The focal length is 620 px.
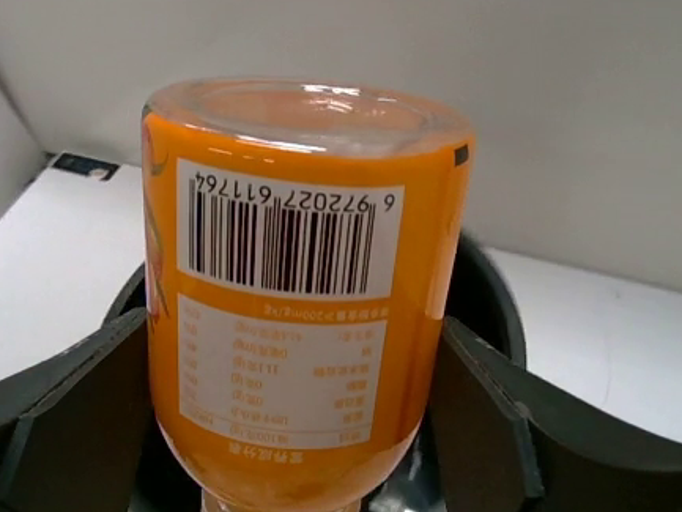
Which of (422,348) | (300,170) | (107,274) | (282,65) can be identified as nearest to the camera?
(300,170)

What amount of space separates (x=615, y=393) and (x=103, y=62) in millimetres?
645

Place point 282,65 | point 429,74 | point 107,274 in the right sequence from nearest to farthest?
point 429,74
point 282,65
point 107,274

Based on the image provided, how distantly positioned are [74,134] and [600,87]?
669mm

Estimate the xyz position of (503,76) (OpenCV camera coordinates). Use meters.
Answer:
(0.136, -0.151, 0.526)

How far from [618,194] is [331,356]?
0.552 m

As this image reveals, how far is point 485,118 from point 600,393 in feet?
0.905

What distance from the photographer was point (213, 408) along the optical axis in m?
0.101

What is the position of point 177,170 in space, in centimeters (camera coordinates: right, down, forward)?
(-2.4, -1.3, 9.0)

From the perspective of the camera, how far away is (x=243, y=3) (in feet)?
1.842

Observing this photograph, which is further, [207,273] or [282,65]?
[282,65]

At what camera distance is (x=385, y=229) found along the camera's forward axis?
91mm

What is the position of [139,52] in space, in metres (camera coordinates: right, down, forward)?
(-0.220, -0.221, 0.663)

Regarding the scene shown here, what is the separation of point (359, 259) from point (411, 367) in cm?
2.7

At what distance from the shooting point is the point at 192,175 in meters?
0.088

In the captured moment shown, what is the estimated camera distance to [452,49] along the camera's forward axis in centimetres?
52.2

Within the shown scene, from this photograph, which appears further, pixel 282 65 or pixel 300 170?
pixel 282 65

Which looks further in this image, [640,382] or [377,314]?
[640,382]

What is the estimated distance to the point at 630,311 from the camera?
0.633 meters

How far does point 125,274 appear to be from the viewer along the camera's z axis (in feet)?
2.426

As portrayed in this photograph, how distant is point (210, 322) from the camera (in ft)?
0.317

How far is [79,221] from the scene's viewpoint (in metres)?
0.808

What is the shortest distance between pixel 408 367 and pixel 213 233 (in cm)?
4.1
